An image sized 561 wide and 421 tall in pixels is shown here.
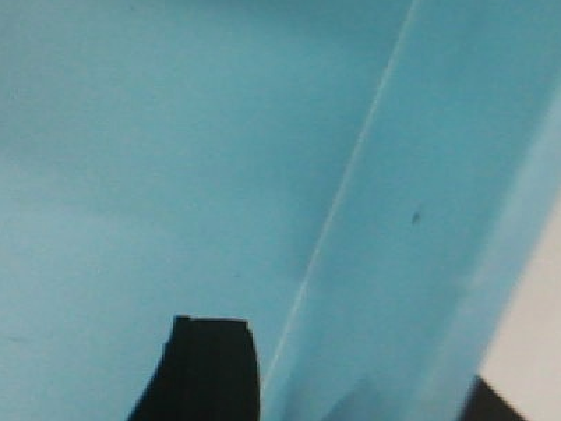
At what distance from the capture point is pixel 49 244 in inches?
6.60

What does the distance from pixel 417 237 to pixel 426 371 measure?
0.118 ft

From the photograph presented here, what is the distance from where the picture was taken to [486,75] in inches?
4.05

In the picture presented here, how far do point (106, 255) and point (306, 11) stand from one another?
2.99 inches

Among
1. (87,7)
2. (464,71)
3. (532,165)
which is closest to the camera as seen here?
(532,165)

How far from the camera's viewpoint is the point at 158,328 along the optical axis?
17.5cm

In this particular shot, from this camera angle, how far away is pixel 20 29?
15.6cm

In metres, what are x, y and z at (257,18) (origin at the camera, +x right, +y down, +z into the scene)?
(-0.005, -0.045, 0.161)

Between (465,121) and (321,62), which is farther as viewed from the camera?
(321,62)

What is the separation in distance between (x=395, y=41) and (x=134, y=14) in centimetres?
6.0

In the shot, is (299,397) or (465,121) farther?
(299,397)

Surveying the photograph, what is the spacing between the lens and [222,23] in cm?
16.0

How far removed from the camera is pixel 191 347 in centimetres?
9.9

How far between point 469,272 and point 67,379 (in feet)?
0.411

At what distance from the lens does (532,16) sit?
0.088m

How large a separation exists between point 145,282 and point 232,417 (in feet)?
0.307

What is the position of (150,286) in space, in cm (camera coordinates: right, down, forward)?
(-3.2, 1.9, 17.4)

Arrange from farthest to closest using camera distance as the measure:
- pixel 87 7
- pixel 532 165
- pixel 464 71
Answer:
pixel 87 7, pixel 464 71, pixel 532 165

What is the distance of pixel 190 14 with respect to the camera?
159 millimetres

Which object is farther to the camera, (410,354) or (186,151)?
(186,151)

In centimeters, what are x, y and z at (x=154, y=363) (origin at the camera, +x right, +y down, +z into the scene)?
(-3.1, 3.8, 17.6)

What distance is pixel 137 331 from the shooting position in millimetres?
176

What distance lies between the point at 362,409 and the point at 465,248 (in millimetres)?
27
